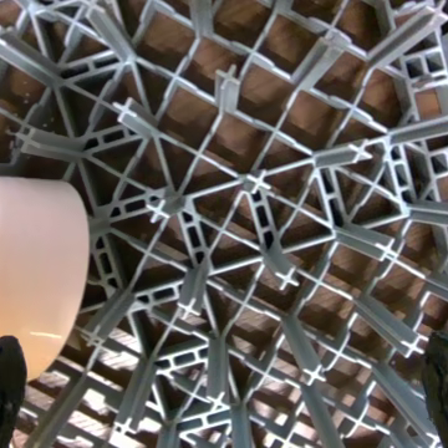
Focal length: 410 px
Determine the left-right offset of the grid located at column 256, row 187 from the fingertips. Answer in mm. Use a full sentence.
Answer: The lateral move that lines the hand up with the grid located at column 256, row 187 is 28 mm right.
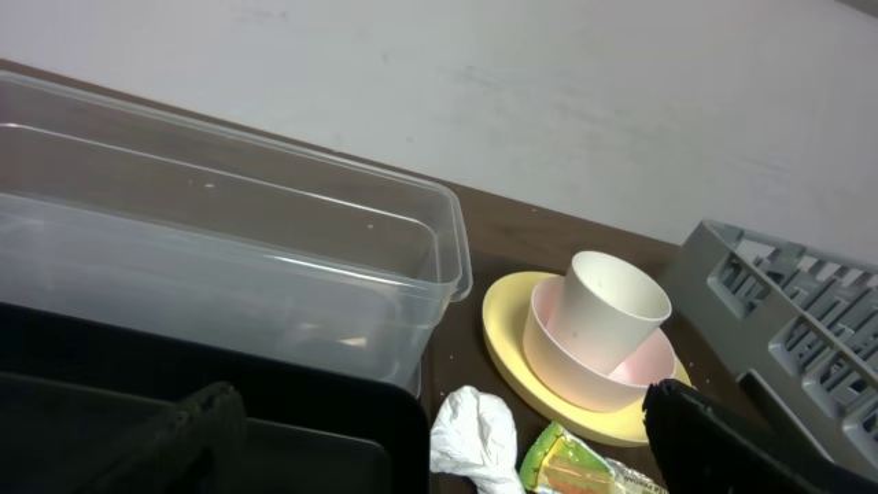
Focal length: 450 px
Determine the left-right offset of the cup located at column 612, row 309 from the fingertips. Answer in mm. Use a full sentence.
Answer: The lateral move that lines the hand up with the cup located at column 612, row 309 is 112 mm right.
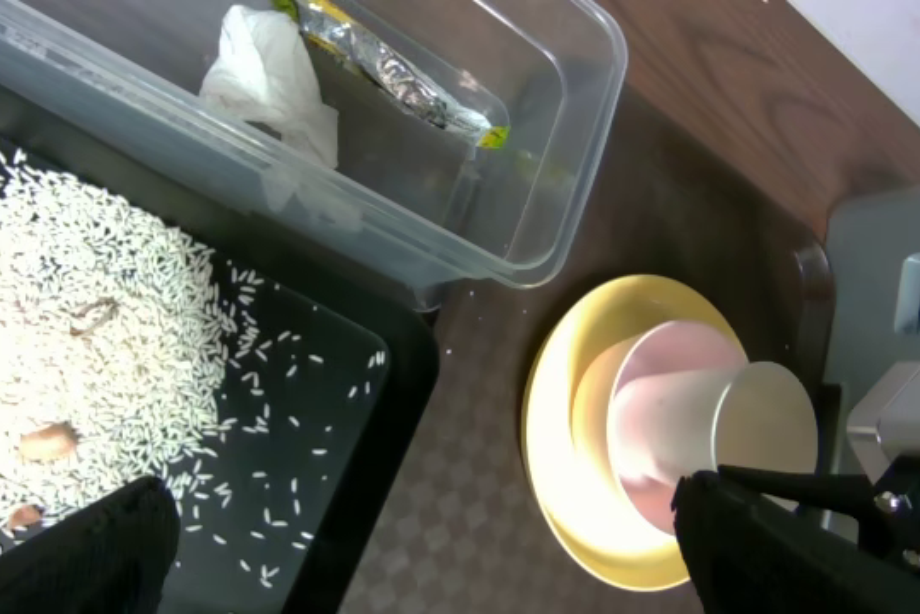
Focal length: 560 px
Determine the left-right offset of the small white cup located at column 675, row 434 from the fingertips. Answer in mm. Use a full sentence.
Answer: The lateral move that lines the hand up with the small white cup located at column 675, row 434 is 128 mm right.
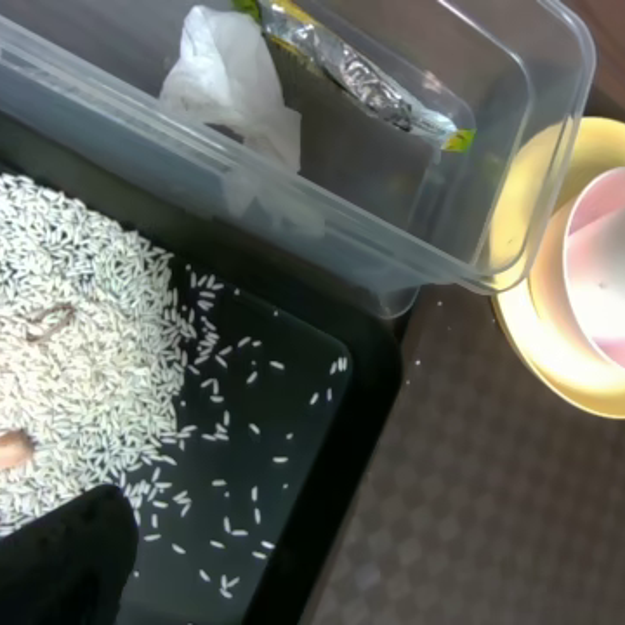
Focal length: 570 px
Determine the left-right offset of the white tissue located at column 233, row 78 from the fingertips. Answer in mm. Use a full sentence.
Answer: The lateral move that lines the hand up with the white tissue located at column 233, row 78 is 68 mm left.
